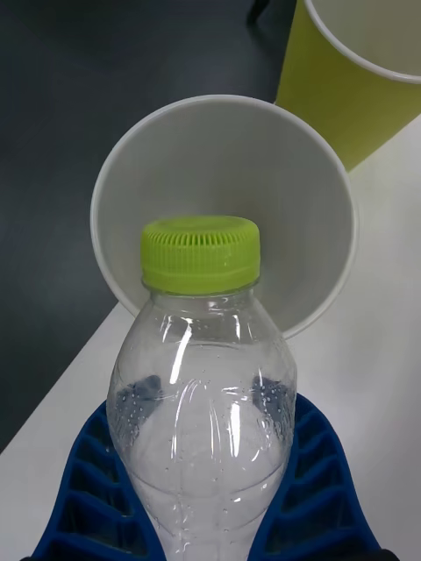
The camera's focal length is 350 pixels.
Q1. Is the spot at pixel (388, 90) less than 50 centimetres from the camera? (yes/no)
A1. yes

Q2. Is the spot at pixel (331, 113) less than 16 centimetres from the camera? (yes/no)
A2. no

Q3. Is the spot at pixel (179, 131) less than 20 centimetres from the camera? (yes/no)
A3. no

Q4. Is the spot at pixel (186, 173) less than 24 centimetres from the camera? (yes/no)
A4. no

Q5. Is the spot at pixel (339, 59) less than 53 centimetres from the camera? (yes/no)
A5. yes

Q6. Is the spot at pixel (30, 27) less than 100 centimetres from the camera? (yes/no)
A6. no

